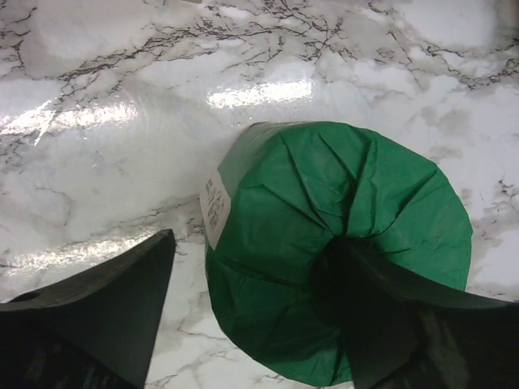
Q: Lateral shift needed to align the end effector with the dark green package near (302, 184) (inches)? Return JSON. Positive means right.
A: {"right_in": 0.8}
